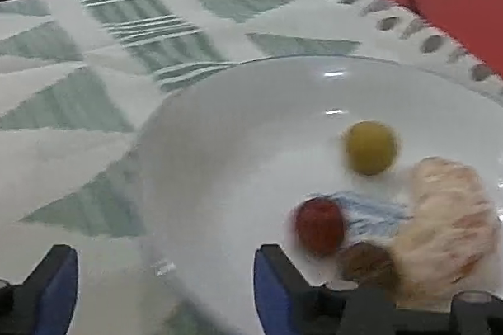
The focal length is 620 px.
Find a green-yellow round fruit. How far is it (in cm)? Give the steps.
Position in the image: (370, 146)
Edge pixels: (368, 120), (374, 176)
Span in pixels = √((374 − 368)² + (176 − 120)²) = 56 px
True span ≈ 2.7 cm
Distance = focal length × true span / span in pixels = 620 × 2.7 / 56 = 29.9 cm
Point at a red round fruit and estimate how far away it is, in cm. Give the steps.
Position in the image: (319, 224)
Edge pixels: (319, 196), (319, 259)
Span in pixels = 259 − 196 = 63 px
True span ≈ 2.6 cm
Distance = focal length × true span / span in pixels = 620 × 2.6 / 63 = 25.6 cm
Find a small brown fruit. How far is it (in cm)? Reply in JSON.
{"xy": [369, 264], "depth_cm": 21.5}
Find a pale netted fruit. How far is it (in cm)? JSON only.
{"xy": [451, 227], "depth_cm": 23.6}
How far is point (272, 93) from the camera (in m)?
0.305
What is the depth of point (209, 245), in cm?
23.7
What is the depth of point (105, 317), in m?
0.222
